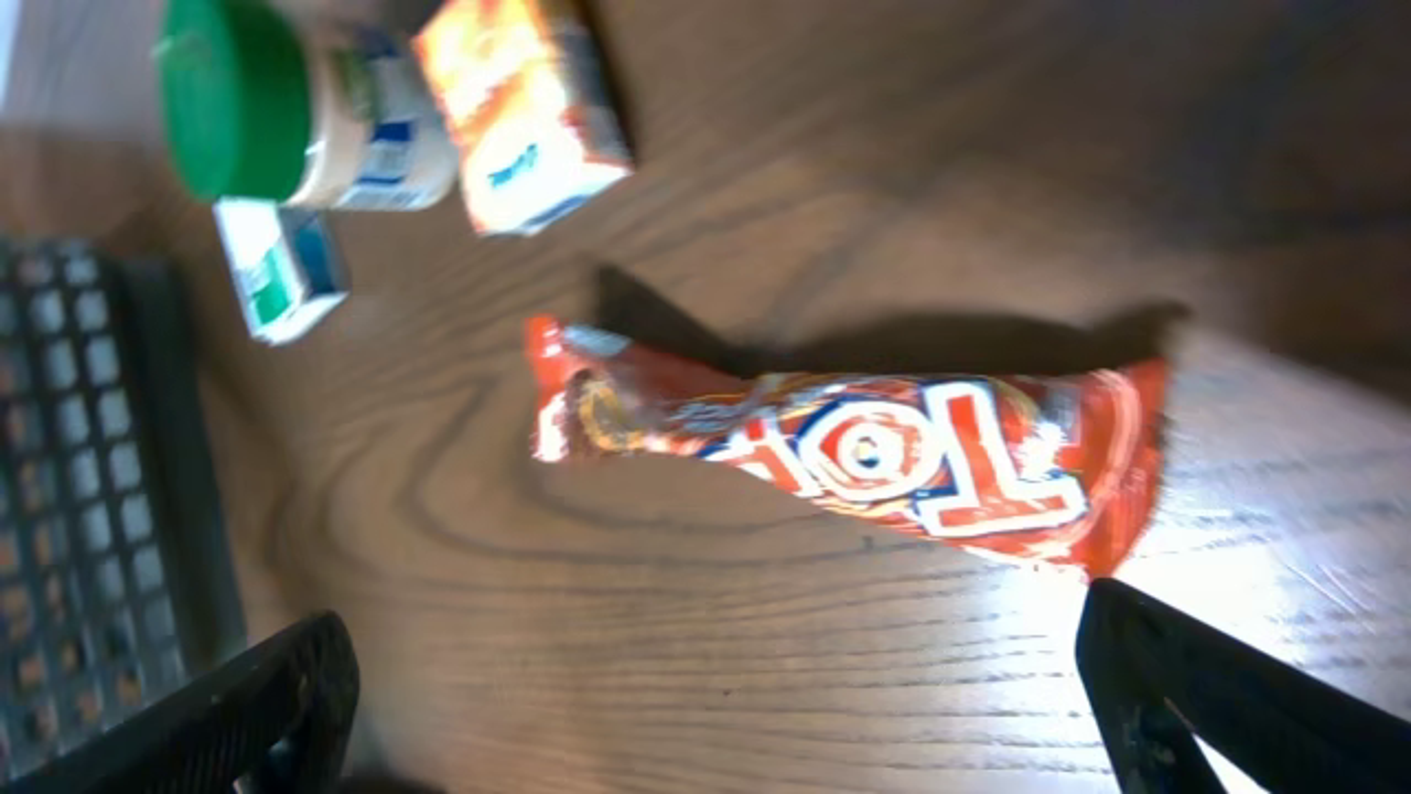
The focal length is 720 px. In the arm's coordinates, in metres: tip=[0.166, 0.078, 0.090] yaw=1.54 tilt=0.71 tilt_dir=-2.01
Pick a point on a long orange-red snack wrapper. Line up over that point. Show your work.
Long orange-red snack wrapper: pixel (1002, 466)
Spot straight below the gripper: (927, 507)
Gap right in the image ≈ 0.016 m
Gap up in the image ≈ 0.011 m
Image right, in the arm's axes = (cos(yaw), sin(yaw)) = (cos(1.54), sin(1.54)) = (0.031, 1.000)
Image up, in the arm's axes = (-sin(yaw), cos(yaw)) = (-1.000, 0.031)
Move = gap right × image right + gap up × image up = 0.016 × (0.031, 1.000) + 0.011 × (-1.000, 0.031) = (-0.011, 0.016) m
Goal = tip + move = (0.166, 0.078) + (-0.011, 0.016) = (0.155, 0.094) m
Distance to move = √((-0.011)² + 0.016²) = 0.019 m
Already lined up (within 0.02 m)? 0.019 < 0.02, so yes
